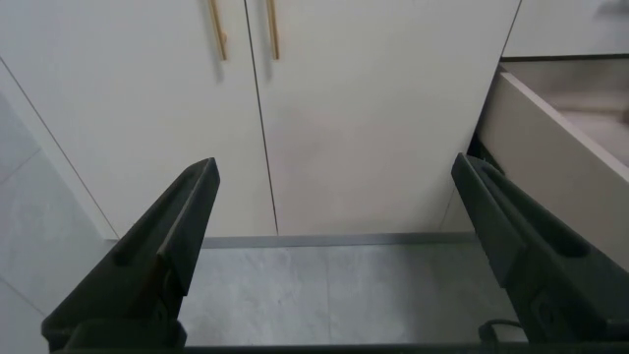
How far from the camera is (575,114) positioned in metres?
0.623

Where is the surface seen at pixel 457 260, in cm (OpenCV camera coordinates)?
(37.8, 20.7, 82.0)

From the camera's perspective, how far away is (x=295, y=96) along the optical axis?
21.24 inches

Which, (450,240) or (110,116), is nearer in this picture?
(110,116)

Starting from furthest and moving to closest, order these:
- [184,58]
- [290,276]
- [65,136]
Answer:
[290,276], [65,136], [184,58]

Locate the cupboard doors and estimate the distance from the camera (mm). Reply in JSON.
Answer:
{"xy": [294, 108], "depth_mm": 553}

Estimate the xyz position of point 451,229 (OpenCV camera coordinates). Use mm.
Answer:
(340, 120, 770)

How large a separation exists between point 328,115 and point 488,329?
0.586m

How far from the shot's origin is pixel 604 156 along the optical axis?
36.3 centimetres

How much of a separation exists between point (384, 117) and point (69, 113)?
1.813 ft

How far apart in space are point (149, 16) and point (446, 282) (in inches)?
31.98

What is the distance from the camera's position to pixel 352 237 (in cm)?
84.8

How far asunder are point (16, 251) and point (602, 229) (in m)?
0.882

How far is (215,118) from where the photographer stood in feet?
1.845

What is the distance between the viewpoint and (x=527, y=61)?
1.762 feet

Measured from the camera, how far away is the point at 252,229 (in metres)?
0.755

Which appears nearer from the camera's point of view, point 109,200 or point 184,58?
point 184,58

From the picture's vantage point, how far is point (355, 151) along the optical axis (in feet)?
2.019
